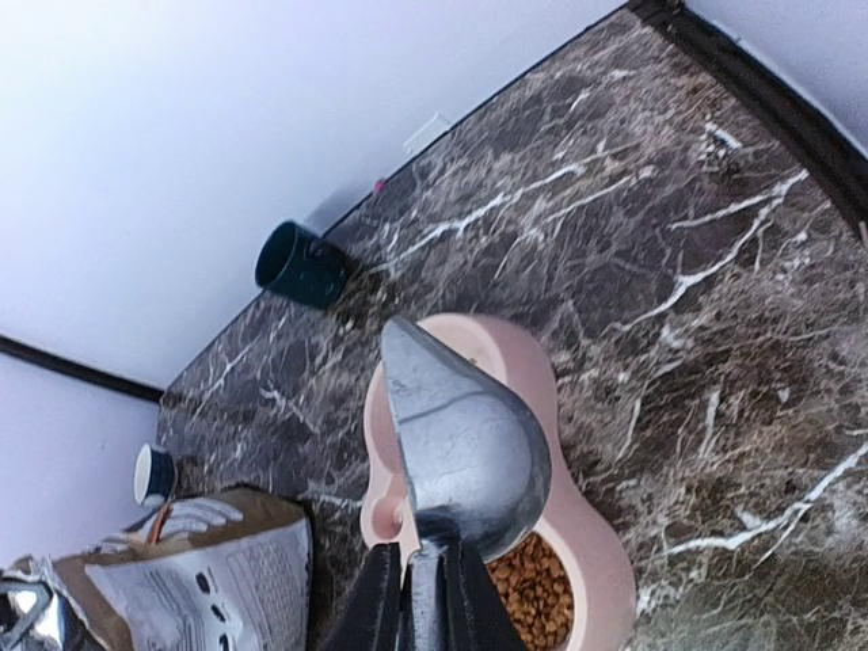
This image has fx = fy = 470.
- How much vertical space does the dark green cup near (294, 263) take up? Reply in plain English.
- As it sits, the dark green cup near (294, 263) is 3.4 inches tall.
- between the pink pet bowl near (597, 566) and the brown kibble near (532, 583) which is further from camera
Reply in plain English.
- Of the pair the pink pet bowl near (597, 566) and the brown kibble near (532, 583), the one farther out is the brown kibble.
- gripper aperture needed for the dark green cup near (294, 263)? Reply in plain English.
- The dark green cup near (294, 263) has a width of 3.1 inches.
